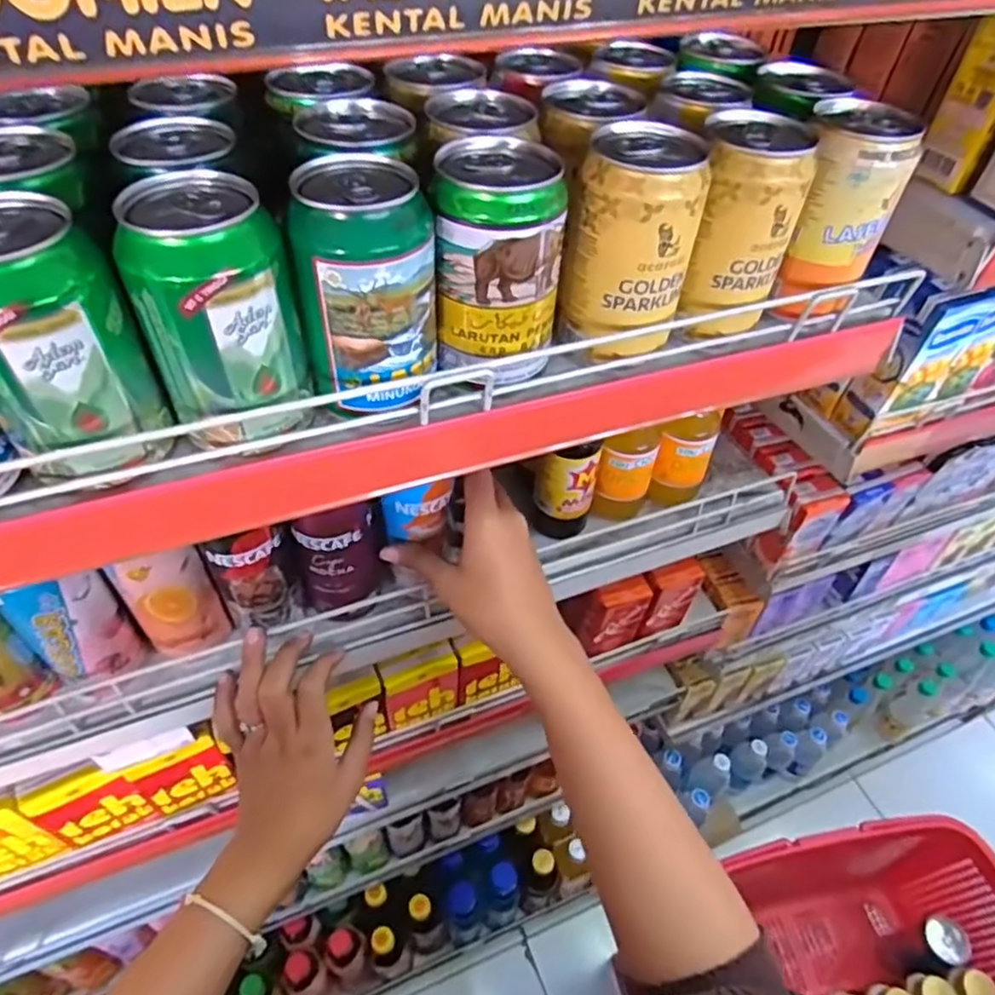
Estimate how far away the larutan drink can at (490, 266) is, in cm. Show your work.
Edge pixels: (496, 136), (506, 357)
Actual span ~ 10.8 cm
Span in the image = sqrt((506 - 496)**2 + (357 - 136)**2) = 221 px
Focal length ~ 670 px
Depth = focal length * actual span / span in the image = 670 * 10.8 / 221 = 32.7 cm
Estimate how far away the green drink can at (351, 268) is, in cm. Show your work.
Edge pixels: (359, 154), (364, 414)
Actual span ~ 12.1 cm
Span in the image = sqrt((364 - 359)**2 + (414 - 154)**2) = 260 px
Depth = focal length * actual span / span in the image = 670 * 12.1 / 260 = 31.2 cm
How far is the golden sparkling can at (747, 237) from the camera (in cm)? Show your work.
Edge pixels: (765, 111), (733, 335)
Actual span ~ 12.7 cm
Span in the image = sqrt((765 - 733)**2 + (335 - 111)**2) = 226 px
Depth = focal length * actual span / span in the image = 670 * 12.7 / 226 = 37.7 cm
